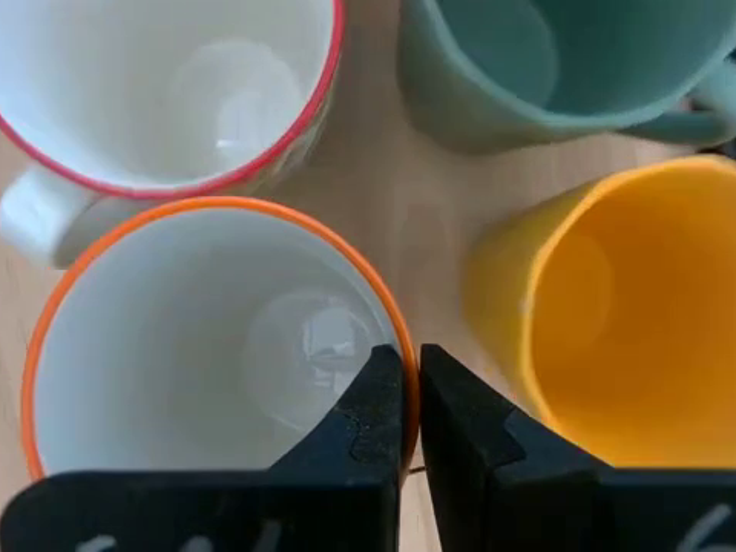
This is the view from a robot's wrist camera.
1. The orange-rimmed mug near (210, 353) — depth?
approximately 14.0cm
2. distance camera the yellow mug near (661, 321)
approximately 18.8cm
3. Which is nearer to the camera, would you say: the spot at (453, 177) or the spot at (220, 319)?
the spot at (220, 319)
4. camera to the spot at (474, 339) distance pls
approximately 22.7cm
